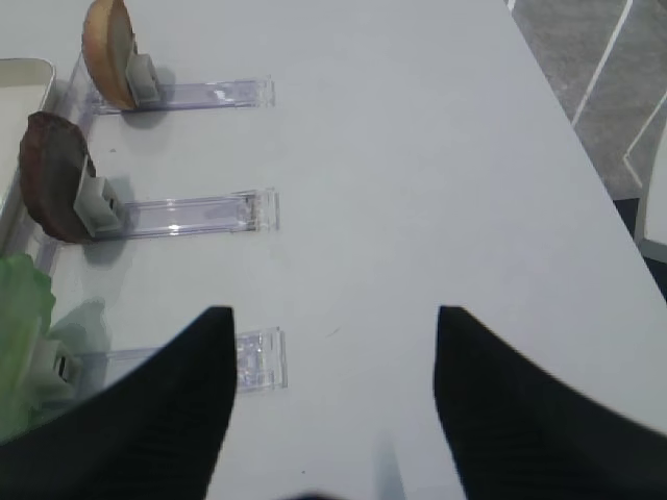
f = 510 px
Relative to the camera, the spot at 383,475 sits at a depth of 0.299 m.
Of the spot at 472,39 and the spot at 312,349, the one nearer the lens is the spot at 312,349.
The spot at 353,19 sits 0.568 m from the camera.
